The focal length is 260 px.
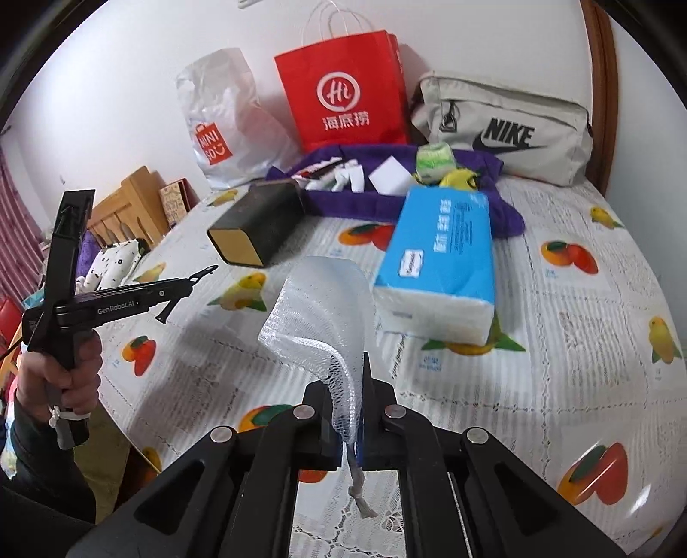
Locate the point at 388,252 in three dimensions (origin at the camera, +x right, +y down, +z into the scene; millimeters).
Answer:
(31, -31, 204)

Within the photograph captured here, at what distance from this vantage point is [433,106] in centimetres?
38.2

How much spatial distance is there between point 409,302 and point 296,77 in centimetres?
50.0

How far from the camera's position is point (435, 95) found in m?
0.36

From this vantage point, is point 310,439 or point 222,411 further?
point 222,411

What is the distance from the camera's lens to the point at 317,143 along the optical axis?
0.50 meters

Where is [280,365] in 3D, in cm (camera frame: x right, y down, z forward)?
(-5.9, 6.3, 21.6)

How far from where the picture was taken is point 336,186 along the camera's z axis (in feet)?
1.24

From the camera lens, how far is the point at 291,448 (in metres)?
0.06

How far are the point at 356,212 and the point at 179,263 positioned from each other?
0.993 feet

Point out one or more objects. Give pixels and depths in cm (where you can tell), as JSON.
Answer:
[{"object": "tablecloth", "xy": [558, 301], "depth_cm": 19.7}, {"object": "white mesh pouch", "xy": [320, 313]}, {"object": "blue tissue pack", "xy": [442, 248], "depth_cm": 18.9}]

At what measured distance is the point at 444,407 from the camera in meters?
0.17

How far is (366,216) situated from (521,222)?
20.1cm

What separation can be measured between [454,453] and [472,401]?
11.7 centimetres

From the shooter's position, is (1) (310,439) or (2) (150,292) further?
(2) (150,292)

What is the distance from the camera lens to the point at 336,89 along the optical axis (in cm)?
39.7

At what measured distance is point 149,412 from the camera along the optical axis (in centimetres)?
19.7

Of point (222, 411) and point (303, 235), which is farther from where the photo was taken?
point (303, 235)
